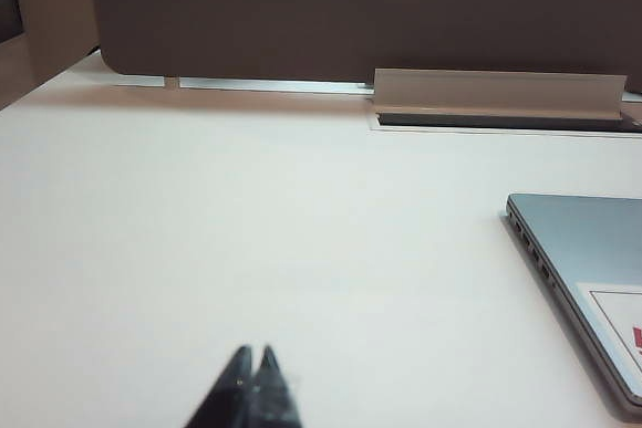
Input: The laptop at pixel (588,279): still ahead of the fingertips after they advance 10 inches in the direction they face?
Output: nope
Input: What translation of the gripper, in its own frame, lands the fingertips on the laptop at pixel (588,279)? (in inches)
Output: right 8.2 inches, then down 6.5 inches, then forward 8.3 inches
